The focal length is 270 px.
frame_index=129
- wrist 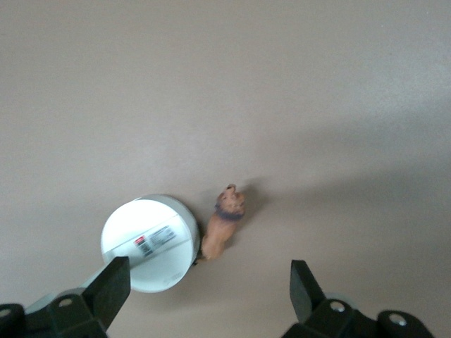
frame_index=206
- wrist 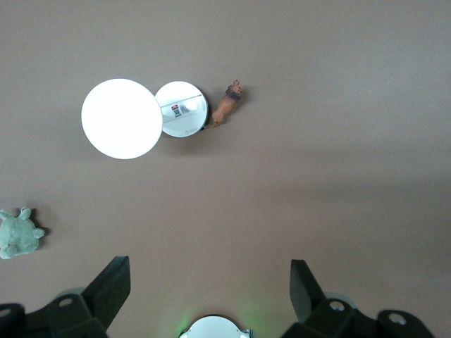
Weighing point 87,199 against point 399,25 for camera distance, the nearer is point 399,25.
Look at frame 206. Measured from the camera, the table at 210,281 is 69.6 cm away.
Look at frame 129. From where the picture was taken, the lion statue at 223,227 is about 29.1 cm away.
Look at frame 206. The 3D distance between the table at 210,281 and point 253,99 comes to 46.2 cm.
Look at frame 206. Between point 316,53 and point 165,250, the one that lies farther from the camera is point 165,250.
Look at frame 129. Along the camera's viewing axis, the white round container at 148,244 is 33.8 cm out.
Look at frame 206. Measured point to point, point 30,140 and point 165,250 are 41.1 cm apart.
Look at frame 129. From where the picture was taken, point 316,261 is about 34.2 cm away.
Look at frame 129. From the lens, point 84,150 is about 36.7 cm away.
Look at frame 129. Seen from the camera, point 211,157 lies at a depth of 34.7 cm.
